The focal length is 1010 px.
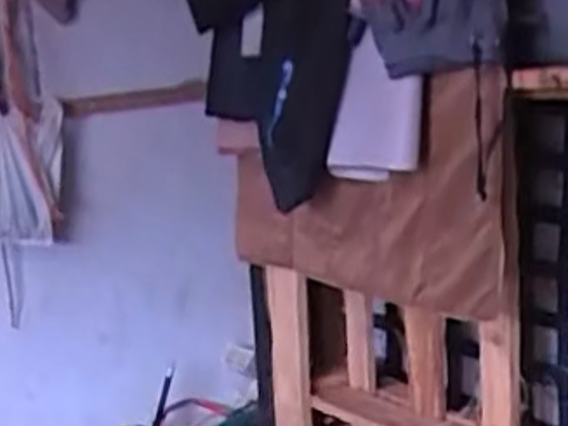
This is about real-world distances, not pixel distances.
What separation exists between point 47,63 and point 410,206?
842mm

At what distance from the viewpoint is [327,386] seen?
5.802 ft

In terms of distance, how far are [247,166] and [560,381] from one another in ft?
1.97

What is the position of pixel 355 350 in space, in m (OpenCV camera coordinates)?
(0.132, 0.254, 1.865)

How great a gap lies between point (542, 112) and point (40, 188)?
0.89 m

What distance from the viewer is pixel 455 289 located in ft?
4.64

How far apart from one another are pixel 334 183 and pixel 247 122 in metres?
0.17

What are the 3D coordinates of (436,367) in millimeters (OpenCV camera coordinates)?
(262, 265, 1737)

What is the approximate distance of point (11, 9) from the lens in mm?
1740

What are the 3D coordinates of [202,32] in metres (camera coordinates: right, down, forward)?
(-0.127, -0.278, 1.567)

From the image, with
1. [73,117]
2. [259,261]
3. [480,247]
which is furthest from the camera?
[73,117]

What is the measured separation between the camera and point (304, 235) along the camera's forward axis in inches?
63.36

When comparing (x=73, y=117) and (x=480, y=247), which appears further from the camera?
(x=73, y=117)

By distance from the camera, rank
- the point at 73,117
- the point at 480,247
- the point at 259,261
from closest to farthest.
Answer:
the point at 480,247 < the point at 259,261 < the point at 73,117

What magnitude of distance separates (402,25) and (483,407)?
0.70 metres

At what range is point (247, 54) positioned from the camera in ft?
5.01

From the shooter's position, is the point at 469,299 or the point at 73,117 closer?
the point at 469,299

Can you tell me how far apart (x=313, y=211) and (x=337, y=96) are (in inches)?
10.56

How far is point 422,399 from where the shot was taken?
173.5 cm

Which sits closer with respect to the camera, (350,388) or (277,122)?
(277,122)

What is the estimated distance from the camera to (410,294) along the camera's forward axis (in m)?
1.51

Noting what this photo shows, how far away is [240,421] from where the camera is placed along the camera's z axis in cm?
208.6

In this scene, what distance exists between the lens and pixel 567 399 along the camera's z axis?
1.60m
